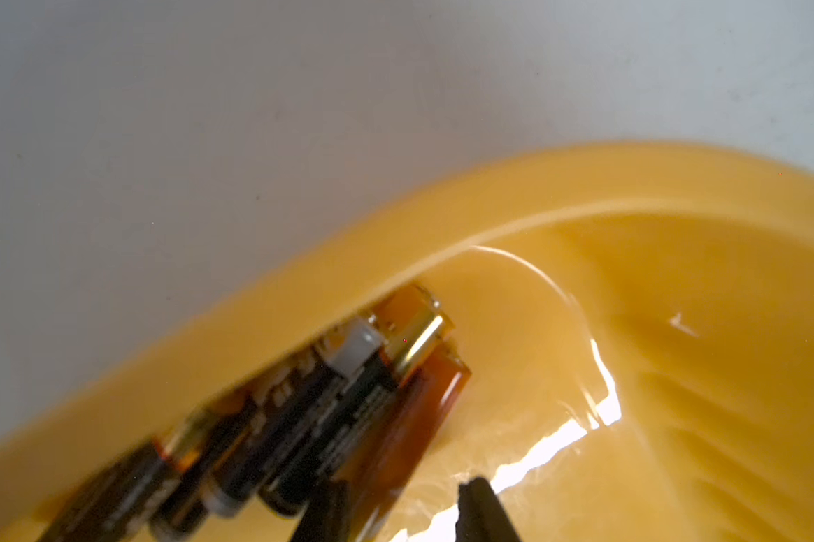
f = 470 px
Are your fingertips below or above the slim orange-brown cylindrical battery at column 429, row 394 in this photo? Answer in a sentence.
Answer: The fingertips appear below the slim orange-brown cylindrical battery at column 429, row 394 in the photo.
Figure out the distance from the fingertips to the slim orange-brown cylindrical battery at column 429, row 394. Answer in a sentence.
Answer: The slim orange-brown cylindrical battery at column 429, row 394 is located 1.9 cm from the end effector's fingertips.
